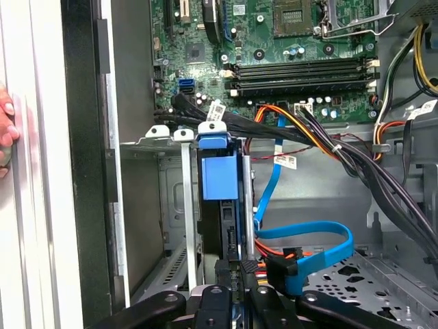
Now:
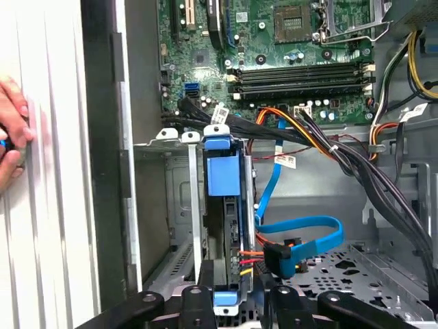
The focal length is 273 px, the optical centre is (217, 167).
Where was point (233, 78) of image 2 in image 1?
[230, 74]
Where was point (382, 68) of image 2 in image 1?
[386, 64]
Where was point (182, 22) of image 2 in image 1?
[176, 14]
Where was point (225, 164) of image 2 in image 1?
[221, 164]
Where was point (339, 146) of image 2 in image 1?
[343, 145]
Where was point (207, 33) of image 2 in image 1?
[202, 26]
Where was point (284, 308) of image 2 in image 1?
on the gripper
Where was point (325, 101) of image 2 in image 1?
[327, 98]
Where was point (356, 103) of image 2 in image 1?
[359, 100]
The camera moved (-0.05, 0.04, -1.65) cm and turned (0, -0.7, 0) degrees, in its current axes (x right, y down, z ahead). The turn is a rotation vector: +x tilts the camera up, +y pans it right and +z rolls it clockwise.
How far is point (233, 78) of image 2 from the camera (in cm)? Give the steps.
Match in image 1: (230, 74)
Lens distortion: small
Corrected for the turn = (230, 74) rotated by (0, 0.7, 0) degrees = (233, 74)
Parallax in y = 74 - 78 = -4 px, too small to triangulate
Depth by eye ~ 30.2 cm
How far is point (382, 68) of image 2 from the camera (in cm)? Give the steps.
Match in image 1: (386, 64)
Lens distortion: small
Corrected for the turn = (386, 64) rotated by (0, 0.7, 0) degrees = (391, 63)
Parallax in x = 391 - 382 = 9 px, too small to triangulate
Depth by eye ~ 31.2 cm
